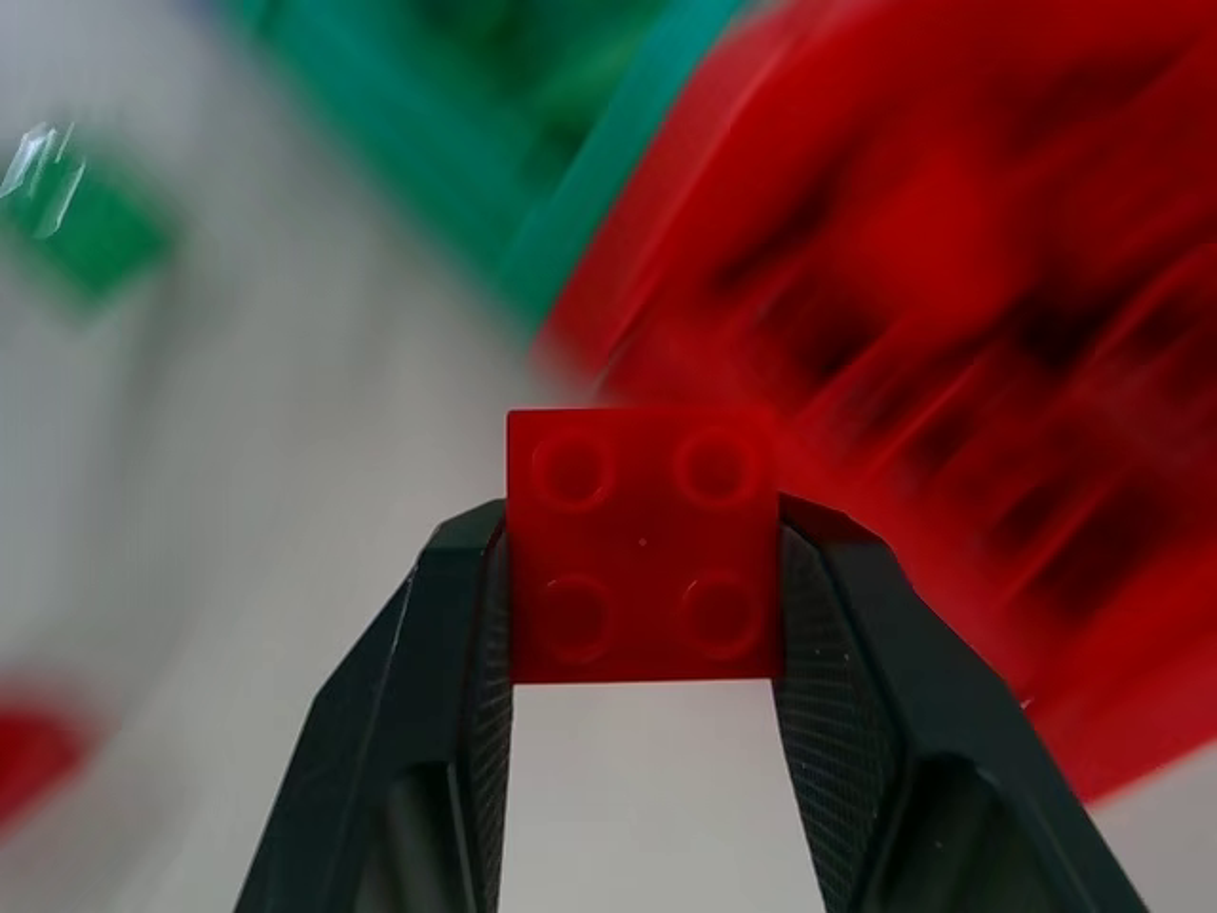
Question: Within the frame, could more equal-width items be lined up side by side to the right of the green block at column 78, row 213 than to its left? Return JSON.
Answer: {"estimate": "yes"}

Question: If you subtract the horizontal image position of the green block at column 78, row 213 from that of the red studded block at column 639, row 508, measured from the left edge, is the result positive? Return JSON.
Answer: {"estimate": "yes"}

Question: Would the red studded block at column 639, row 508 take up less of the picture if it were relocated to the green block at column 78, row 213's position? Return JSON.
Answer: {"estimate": "yes"}

